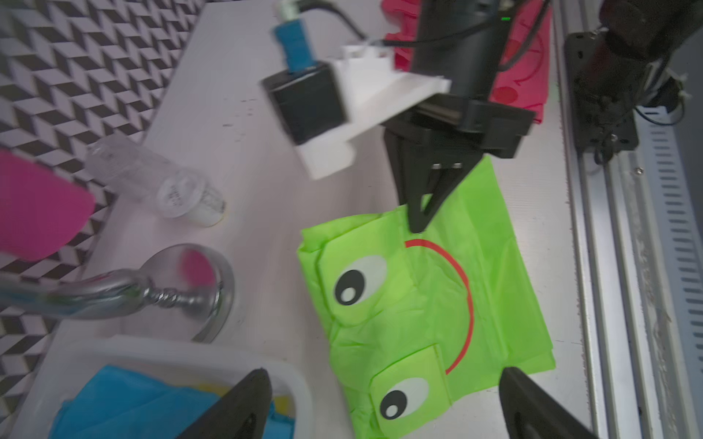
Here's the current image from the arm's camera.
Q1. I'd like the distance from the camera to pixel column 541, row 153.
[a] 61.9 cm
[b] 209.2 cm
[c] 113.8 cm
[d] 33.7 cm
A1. d

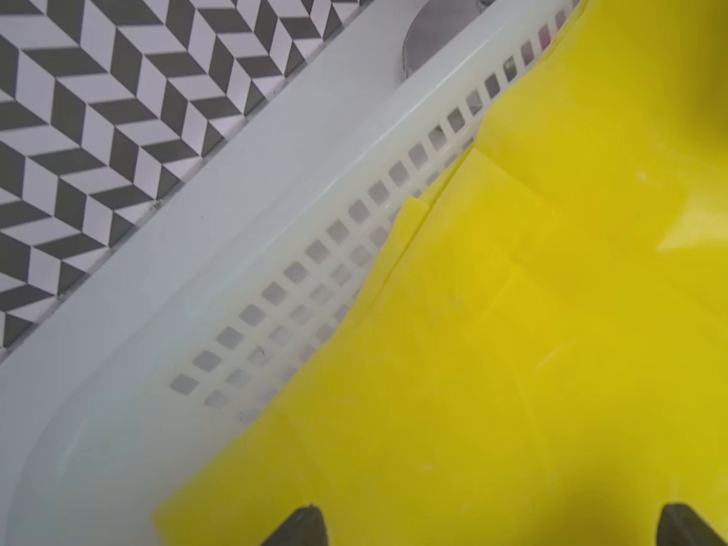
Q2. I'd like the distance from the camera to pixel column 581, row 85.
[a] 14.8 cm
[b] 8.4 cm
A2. a

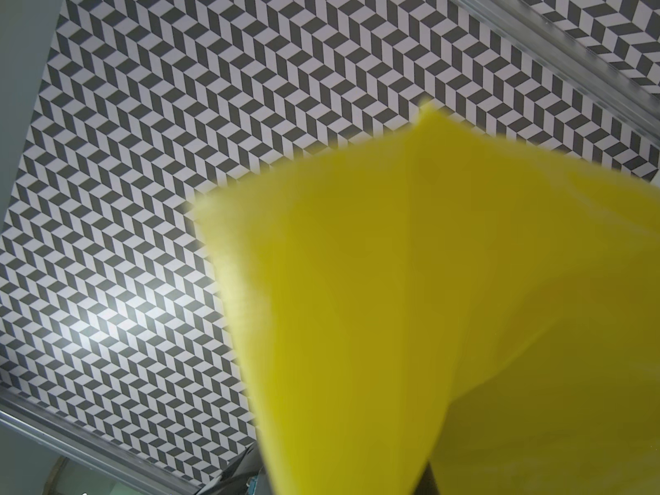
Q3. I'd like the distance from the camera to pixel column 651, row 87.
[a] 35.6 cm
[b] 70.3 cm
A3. a

